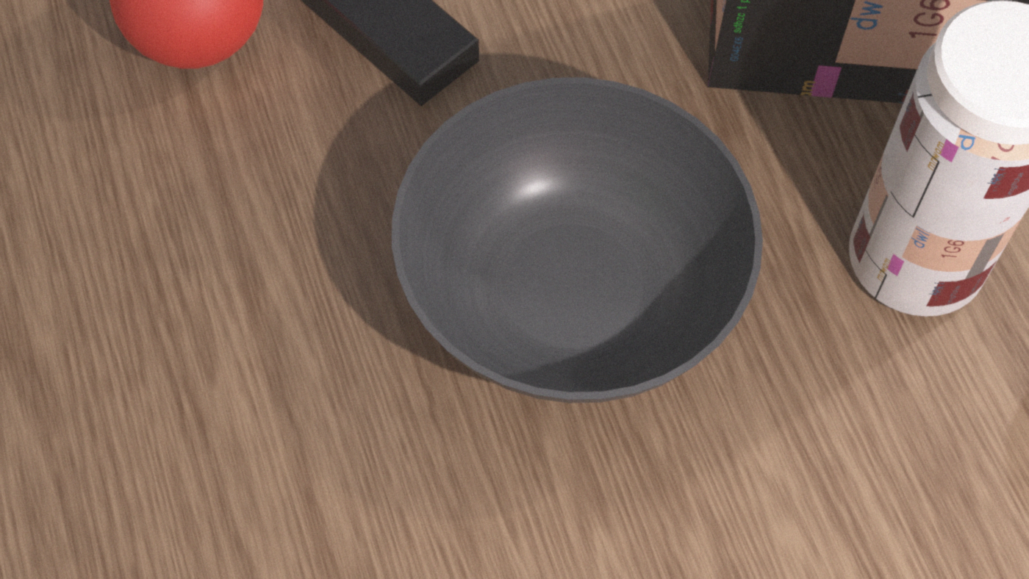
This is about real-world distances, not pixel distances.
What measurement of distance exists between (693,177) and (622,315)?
0.066m

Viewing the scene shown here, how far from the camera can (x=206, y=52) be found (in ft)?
2.344

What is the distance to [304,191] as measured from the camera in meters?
0.717

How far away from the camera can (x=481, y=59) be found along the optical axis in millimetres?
752

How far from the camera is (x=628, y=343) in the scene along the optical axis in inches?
26.73

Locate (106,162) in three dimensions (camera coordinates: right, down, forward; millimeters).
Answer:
(-182, -57, 722)

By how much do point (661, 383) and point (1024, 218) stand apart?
207 mm

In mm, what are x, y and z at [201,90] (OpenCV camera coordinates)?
(-143, -91, 741)

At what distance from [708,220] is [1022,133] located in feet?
0.504

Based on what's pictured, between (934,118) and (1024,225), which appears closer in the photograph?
(934,118)

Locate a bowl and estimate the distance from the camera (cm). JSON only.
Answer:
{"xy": [576, 239], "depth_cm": 70.3}

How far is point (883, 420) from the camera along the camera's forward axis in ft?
2.198

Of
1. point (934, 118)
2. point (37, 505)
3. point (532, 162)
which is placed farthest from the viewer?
point (532, 162)

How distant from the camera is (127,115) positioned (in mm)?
734

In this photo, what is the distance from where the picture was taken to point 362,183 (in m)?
0.719

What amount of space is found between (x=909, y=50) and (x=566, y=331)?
0.644ft

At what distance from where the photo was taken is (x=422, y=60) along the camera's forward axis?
72.8 centimetres
